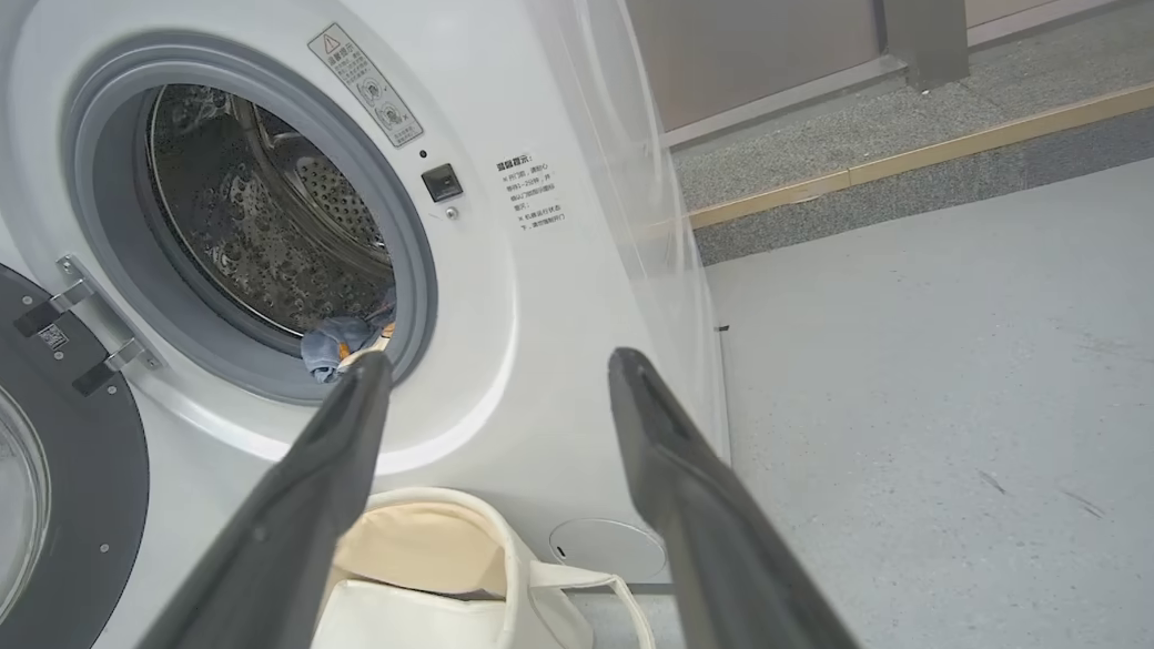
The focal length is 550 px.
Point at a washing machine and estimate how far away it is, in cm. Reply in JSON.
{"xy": [383, 84], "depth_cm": 34.0}
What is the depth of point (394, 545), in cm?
56.2
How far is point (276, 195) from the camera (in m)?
0.795
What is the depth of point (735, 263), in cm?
97.3
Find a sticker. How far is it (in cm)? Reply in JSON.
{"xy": [338, 51], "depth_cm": 33.5}
